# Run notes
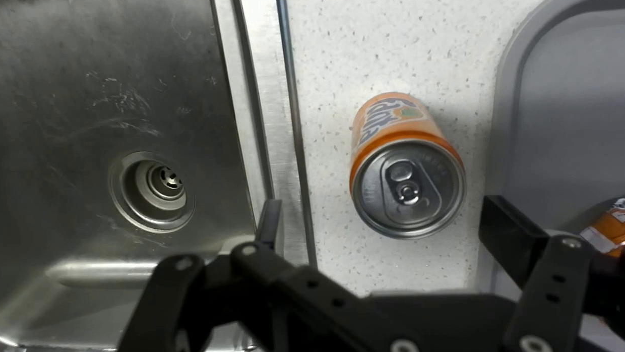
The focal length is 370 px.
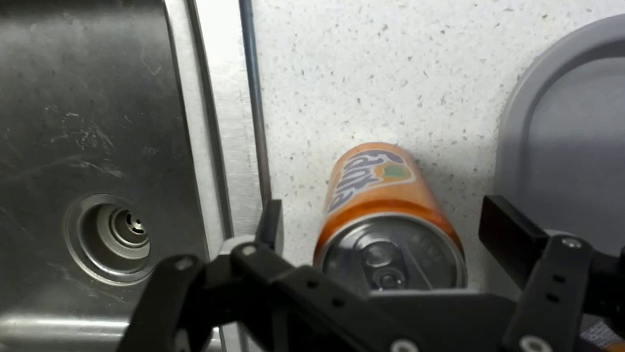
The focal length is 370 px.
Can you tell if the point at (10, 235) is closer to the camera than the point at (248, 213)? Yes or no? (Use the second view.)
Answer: No.
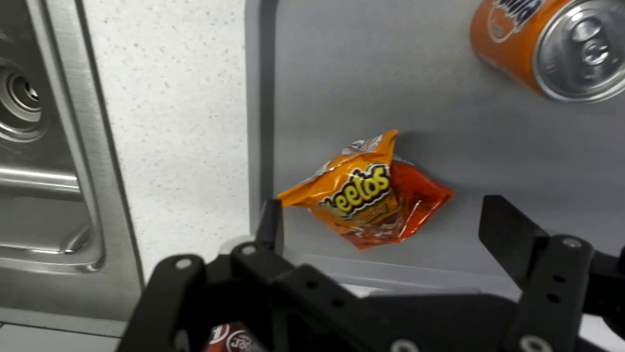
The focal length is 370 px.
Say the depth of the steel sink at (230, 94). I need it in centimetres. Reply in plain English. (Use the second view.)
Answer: It's about 21.8 cm away.
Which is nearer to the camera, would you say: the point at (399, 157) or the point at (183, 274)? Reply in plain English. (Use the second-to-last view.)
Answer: The point at (183, 274) is the nearer one.
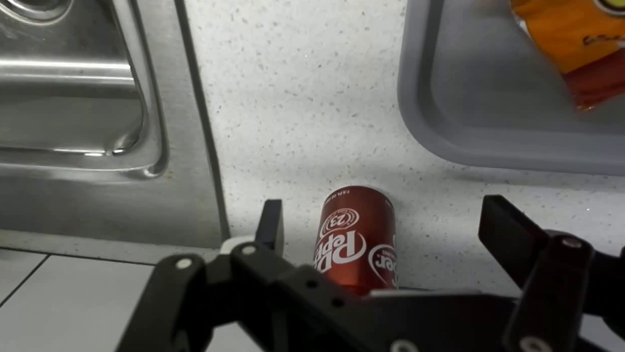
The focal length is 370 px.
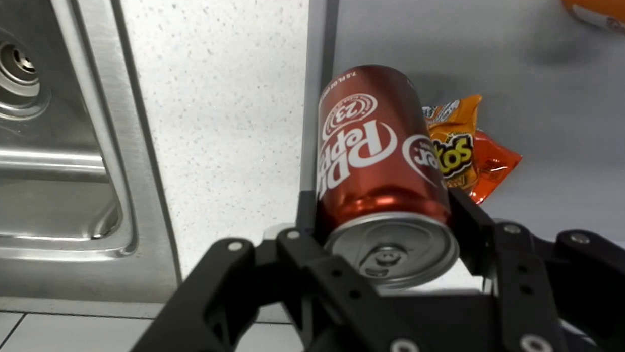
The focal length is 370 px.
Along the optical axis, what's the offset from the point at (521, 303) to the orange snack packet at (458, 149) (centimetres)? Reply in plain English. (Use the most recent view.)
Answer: Roughly 16.6 cm.
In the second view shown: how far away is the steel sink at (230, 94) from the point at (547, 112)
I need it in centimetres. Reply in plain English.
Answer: Roughly 17.9 cm in a straight line.
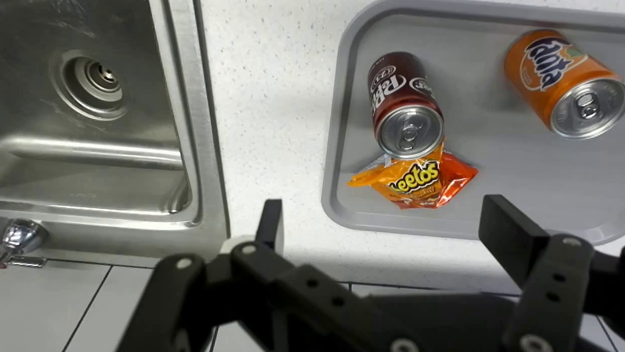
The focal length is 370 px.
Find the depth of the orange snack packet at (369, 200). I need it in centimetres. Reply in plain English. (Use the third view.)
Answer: It's 27.3 cm away.
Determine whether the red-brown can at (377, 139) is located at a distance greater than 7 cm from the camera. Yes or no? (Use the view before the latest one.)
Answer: Yes.
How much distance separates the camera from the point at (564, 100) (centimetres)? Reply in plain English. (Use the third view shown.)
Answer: The camera is 18.7 cm from the point at (564, 100).
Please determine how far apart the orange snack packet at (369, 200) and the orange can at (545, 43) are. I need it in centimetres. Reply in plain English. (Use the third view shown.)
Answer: Just about 14.5 cm.
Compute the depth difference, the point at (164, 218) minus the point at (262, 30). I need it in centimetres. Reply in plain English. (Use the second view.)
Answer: Roughly 20.3 cm farther from the camera.
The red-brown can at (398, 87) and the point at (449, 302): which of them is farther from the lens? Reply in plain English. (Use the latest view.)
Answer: The red-brown can at (398, 87) is the more distant one.
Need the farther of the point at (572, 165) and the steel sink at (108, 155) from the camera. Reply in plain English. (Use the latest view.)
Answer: The steel sink at (108, 155) is the more distant one.
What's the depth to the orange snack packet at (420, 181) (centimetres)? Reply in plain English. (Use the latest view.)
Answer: 38.9 cm.
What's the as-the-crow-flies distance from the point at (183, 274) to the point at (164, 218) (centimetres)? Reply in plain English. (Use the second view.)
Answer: Best guess: 33.8 cm.
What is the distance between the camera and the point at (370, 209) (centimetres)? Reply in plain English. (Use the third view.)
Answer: Maybe 27.6 cm.
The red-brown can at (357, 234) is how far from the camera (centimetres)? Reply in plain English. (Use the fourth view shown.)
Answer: Maybe 23.7 cm.
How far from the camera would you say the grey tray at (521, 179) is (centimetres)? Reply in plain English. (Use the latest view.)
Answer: 45.6 cm.
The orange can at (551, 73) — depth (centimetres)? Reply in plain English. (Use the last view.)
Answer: I'd say 28.9 cm.
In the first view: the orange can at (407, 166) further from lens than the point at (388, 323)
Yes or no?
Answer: Yes.
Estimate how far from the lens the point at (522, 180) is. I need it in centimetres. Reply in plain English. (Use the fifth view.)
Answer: Roughly 33.3 cm from the viewpoint.
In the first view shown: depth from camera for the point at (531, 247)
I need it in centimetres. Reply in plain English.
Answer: Estimated at 12.3 cm.
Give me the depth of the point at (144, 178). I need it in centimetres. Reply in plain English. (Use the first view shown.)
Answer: Somewhere near 50.6 cm.
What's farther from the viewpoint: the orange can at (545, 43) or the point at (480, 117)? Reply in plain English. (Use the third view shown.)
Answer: I'd go with the point at (480, 117).
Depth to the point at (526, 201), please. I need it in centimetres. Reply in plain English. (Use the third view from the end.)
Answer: Somewhere near 27.0 cm.
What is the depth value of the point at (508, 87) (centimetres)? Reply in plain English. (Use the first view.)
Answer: Looks like 23.3 cm.
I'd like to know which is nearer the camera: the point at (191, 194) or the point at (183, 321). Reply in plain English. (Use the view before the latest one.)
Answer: The point at (183, 321) is the nearer one.
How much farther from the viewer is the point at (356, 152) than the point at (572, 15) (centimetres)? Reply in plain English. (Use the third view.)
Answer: 12.2 cm.
